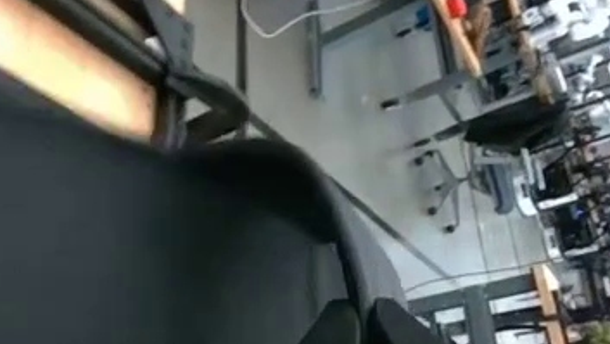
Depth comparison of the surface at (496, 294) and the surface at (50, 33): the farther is the surface at (496, 294).
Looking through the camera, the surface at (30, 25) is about 0.39 m away.
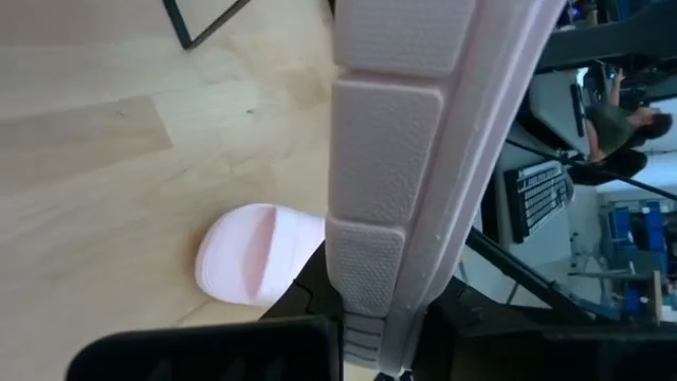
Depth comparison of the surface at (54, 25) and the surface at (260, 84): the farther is the surface at (260, 84).
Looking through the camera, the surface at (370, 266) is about 0.07 m away.
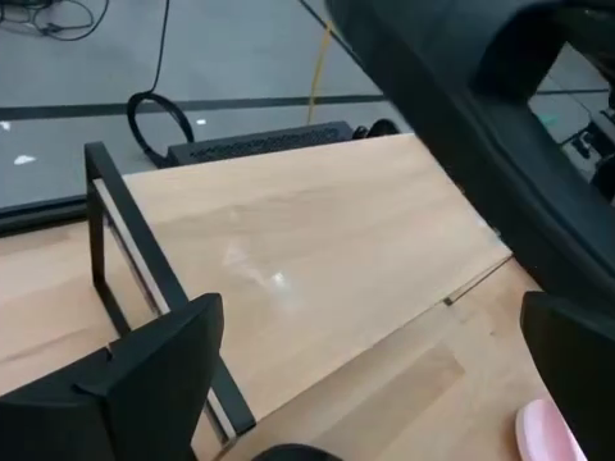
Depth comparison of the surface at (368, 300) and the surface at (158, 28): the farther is the surface at (158, 28).
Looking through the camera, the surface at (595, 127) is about 1.08 m away.
